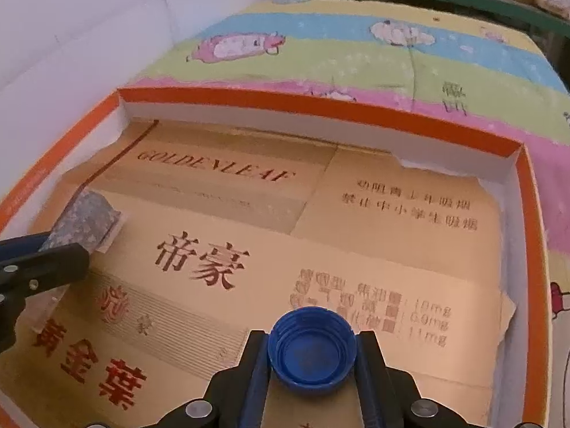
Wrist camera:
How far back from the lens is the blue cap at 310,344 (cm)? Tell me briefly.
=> The blue cap at 310,344 lies at roughly 12.0 centimetres from the camera.
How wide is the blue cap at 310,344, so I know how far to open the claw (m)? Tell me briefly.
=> A gripper closing on the blue cap at 310,344 needs an opening of about 0.030 metres.
